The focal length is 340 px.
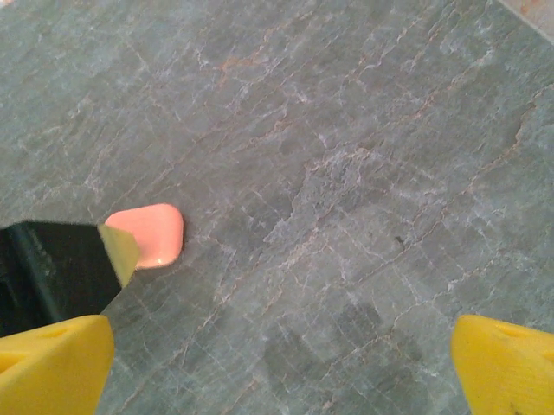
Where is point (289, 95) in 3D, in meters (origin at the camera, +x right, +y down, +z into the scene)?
(0.007, -0.087, 0.270)

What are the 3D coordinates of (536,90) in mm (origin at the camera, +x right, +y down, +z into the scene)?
(175, -78, 229)

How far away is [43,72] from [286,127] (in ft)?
0.893

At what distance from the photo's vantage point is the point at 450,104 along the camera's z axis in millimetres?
239

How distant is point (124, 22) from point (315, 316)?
13.46 inches

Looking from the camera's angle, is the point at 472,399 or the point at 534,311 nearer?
the point at 472,399

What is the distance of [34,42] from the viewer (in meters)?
0.363

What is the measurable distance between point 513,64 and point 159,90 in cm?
28.1

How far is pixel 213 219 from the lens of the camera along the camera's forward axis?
24.7cm

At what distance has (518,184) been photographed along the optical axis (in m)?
0.211

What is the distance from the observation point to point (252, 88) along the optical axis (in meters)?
0.280

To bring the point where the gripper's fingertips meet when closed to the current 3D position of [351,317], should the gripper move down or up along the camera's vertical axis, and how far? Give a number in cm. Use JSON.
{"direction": "down", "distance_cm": 3.4}

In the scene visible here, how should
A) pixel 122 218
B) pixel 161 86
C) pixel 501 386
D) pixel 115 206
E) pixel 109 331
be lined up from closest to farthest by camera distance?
pixel 501 386, pixel 109 331, pixel 122 218, pixel 115 206, pixel 161 86

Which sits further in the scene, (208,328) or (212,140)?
(212,140)

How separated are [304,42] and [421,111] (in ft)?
0.379

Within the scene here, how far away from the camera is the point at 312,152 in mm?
248

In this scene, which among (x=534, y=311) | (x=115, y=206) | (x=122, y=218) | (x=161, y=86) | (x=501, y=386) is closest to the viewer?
(x=501, y=386)

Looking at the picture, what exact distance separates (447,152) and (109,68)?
309 millimetres

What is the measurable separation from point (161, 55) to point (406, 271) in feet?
0.928

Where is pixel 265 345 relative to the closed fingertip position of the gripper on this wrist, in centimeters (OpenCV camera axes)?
(-1.0, 5.2, 11.7)

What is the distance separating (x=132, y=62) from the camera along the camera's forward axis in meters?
0.320

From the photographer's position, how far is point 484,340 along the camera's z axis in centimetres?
7.9

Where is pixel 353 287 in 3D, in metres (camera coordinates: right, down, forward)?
(0.046, 0.052, 0.211)

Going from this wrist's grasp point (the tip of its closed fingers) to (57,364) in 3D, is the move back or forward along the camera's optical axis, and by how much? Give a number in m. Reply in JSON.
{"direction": "back", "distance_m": 0.021}

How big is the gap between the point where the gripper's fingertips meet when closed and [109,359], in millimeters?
49

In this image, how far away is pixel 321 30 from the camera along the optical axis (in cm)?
28.6

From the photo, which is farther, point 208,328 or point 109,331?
point 208,328
